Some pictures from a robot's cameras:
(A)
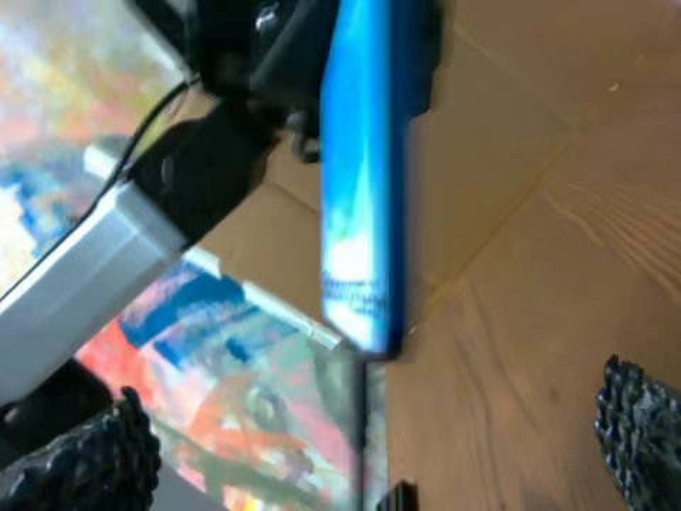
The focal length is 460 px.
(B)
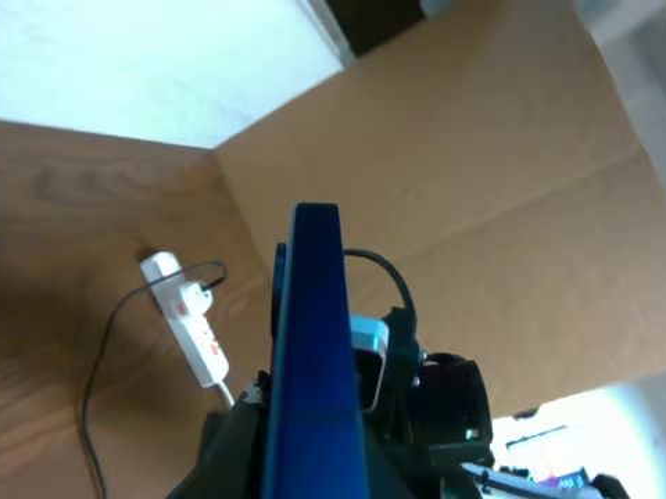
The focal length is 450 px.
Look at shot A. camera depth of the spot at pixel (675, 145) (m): 0.522
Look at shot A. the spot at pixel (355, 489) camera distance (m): 1.095
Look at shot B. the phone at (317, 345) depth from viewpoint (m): 0.073
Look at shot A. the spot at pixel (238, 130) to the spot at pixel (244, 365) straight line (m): 0.836
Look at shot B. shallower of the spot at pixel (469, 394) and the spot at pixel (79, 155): spot at pixel (469, 394)
